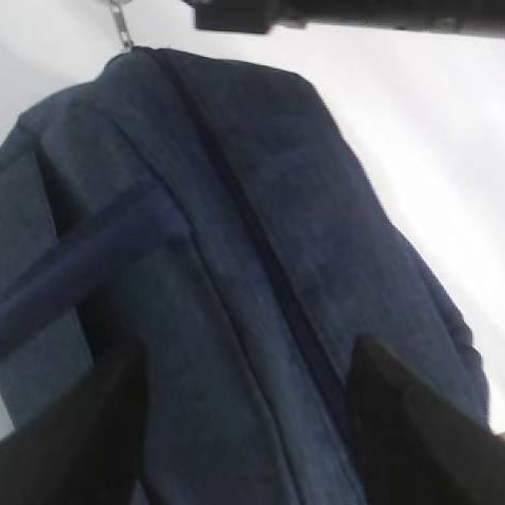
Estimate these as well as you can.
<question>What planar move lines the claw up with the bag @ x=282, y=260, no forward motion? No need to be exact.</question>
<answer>1 cm to the right, 1 cm up</answer>
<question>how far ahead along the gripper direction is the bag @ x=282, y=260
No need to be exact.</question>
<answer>approximately 5 cm</answer>
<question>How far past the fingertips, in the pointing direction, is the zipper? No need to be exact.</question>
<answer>approximately 3 cm</answer>
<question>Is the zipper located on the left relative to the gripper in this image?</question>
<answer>nope</answer>
